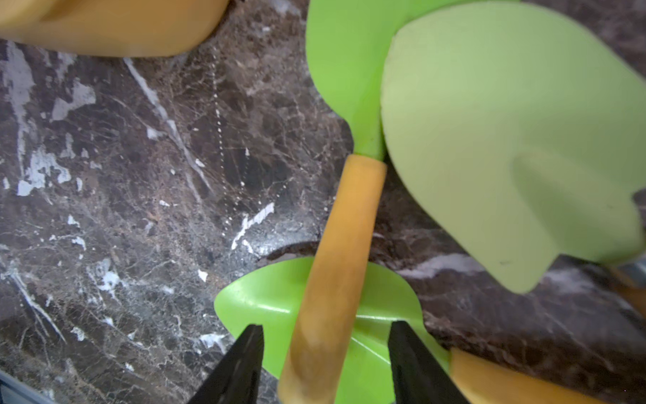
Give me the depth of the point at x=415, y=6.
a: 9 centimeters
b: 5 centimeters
a
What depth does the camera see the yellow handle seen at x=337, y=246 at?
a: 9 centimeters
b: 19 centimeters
a
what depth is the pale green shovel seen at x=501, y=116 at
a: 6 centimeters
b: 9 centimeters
b
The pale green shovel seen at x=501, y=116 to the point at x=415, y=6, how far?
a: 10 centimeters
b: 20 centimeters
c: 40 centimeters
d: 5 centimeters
d
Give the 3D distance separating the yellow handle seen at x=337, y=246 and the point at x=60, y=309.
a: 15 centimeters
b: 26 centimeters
b
